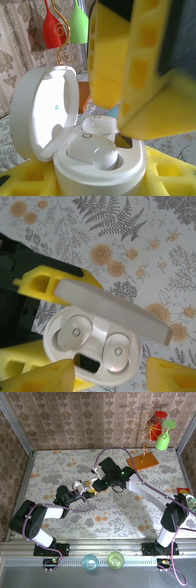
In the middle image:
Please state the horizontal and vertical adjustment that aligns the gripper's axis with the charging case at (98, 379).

Left by 7mm / down by 12mm.

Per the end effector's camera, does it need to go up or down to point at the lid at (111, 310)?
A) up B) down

A

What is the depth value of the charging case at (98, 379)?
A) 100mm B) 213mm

A

